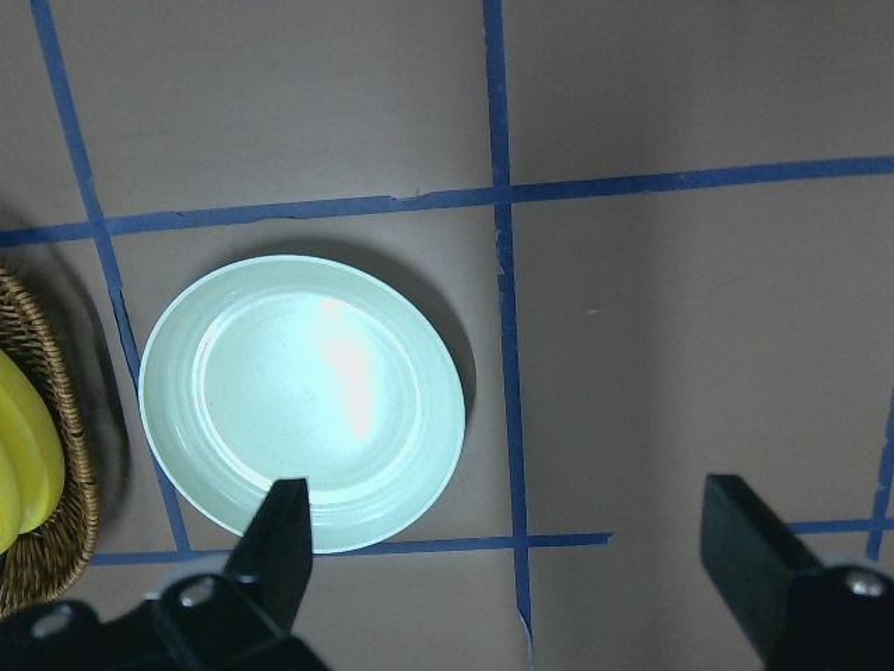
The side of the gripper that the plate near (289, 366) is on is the left.
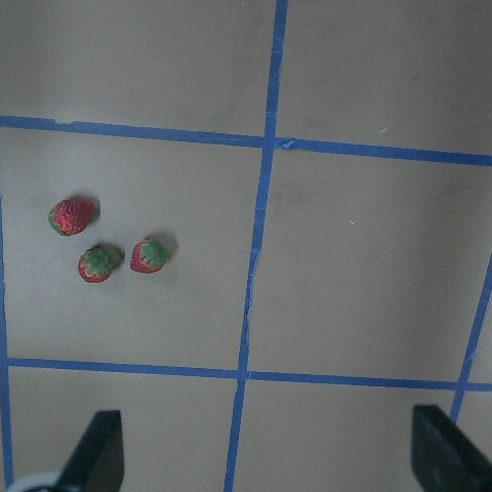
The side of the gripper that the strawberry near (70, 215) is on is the left.
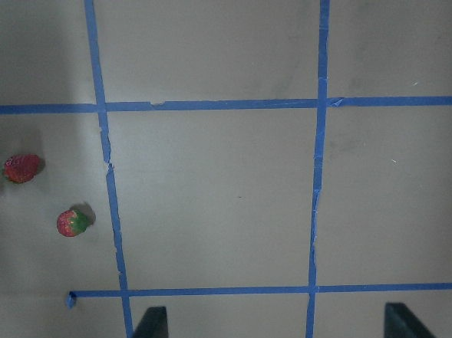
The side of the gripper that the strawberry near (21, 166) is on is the left.
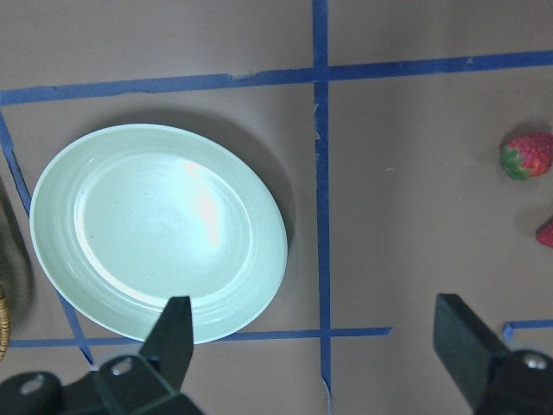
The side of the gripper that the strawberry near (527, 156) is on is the right.
